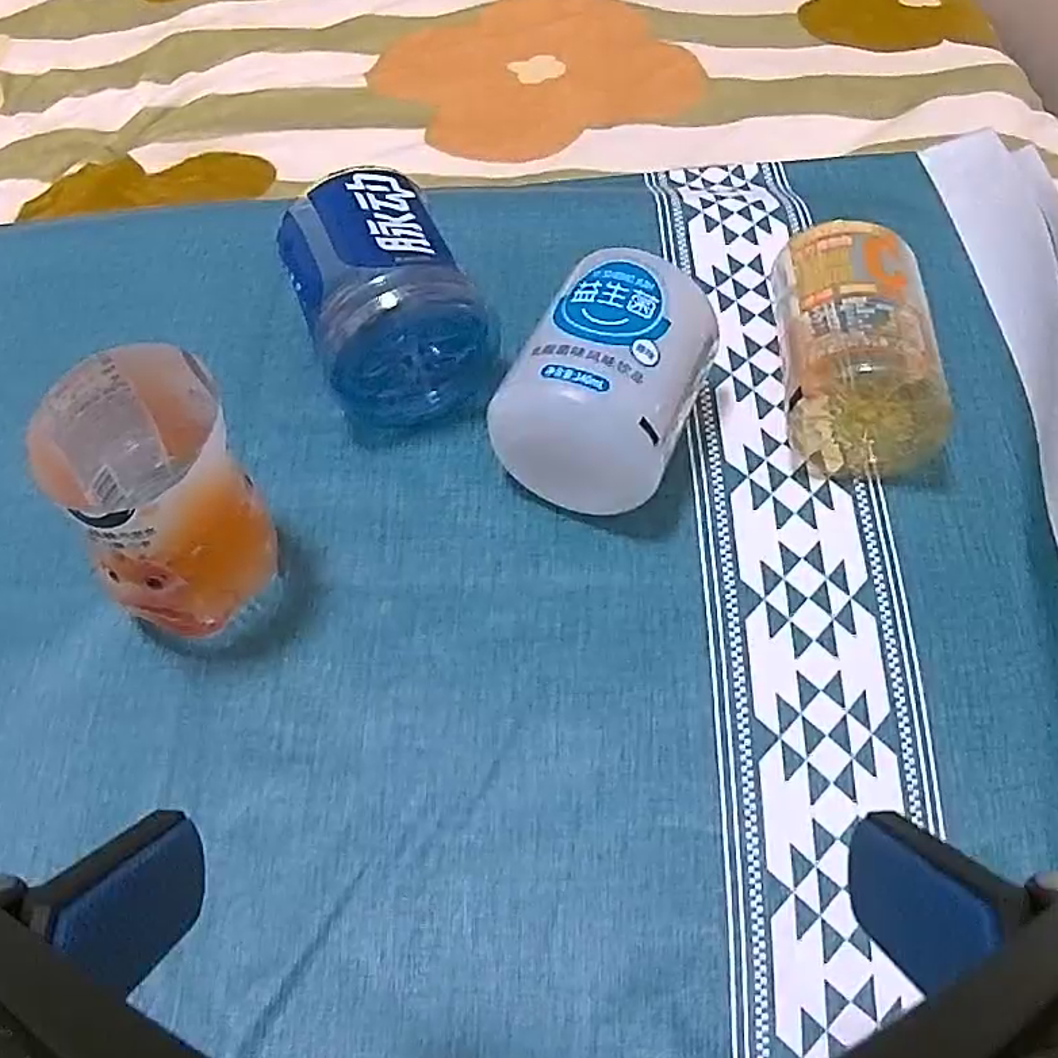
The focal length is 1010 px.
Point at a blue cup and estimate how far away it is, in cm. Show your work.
Location: (391, 301)
Edge pixels: (310, 332), (461, 270)
Size in pixels = √((461 - 310)² + (332 - 270)²) = 163 px
True size ≈ 5.6 cm
Depth = focal length × true size / size in pixels = 1010 × 5.6 / 163 = 34.7 cm
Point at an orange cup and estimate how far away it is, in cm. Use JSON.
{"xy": [161, 503], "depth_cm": 26.1}
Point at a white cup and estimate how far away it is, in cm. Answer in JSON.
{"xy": [604, 382], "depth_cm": 30.5}
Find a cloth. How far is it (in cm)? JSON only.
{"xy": [506, 700], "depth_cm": 31.5}
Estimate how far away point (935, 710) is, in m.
0.306
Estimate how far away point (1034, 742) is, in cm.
29.6
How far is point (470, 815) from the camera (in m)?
0.296
